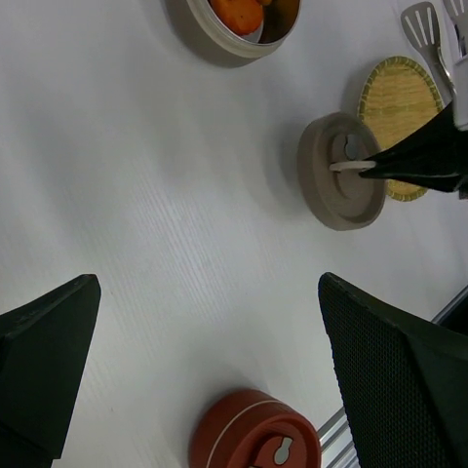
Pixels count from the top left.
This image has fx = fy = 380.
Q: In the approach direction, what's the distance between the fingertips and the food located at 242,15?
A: 28.4 centimeters
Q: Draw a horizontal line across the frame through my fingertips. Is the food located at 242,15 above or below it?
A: above
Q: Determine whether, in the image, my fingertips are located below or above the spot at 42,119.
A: below
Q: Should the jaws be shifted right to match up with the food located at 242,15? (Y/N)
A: Y
